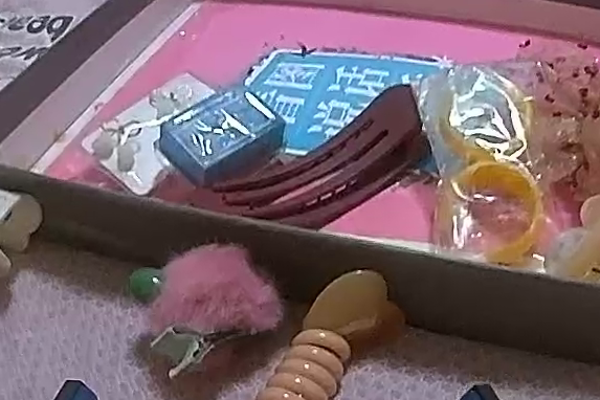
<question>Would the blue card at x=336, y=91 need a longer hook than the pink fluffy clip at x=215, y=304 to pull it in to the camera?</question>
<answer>yes</answer>
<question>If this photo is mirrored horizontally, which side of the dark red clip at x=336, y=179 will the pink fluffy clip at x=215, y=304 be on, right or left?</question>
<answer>right</answer>
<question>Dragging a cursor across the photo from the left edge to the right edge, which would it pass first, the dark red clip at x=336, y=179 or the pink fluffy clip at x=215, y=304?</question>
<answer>the pink fluffy clip</answer>
